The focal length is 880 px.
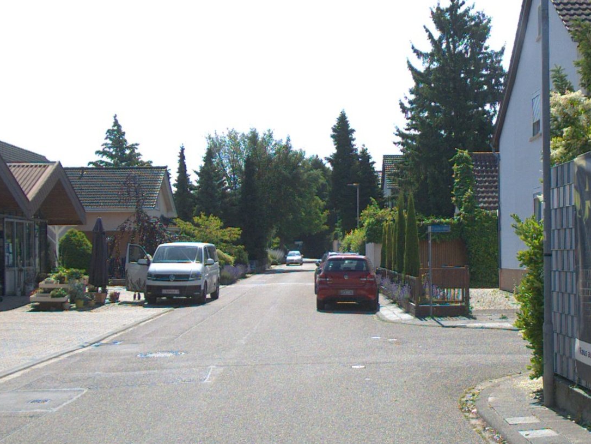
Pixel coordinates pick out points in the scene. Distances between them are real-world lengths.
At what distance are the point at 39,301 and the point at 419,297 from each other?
11.9m

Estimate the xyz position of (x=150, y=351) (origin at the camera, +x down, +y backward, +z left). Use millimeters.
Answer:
(2125, -15409, 2507)

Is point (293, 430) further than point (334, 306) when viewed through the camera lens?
No

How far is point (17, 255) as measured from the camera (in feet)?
105

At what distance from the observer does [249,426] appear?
8.02 metres

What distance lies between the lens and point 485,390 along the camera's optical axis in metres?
9.68

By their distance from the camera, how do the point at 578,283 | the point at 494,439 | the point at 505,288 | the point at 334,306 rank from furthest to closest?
the point at 505,288 → the point at 334,306 → the point at 578,283 → the point at 494,439

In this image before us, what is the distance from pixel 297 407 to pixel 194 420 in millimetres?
1129

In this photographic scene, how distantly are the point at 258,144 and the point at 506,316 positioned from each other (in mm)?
54332

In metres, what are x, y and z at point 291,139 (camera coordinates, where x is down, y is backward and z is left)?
(-6.63, -75.62, 0.34)

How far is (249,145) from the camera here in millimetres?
73132

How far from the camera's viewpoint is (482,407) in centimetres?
875

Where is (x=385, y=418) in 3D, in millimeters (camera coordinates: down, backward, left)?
(1777, -8251, -849)

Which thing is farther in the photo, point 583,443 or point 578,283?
point 578,283

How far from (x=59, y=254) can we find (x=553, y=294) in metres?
32.7

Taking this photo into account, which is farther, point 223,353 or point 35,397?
point 223,353

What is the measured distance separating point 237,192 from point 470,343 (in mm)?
56531

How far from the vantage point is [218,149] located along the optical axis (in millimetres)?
75186

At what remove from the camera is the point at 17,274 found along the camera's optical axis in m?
32.1

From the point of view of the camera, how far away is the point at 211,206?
67.1m

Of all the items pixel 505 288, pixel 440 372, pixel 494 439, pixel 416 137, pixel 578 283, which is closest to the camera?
pixel 494 439

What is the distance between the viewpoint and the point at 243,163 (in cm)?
7352

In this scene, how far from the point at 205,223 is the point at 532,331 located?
155 feet
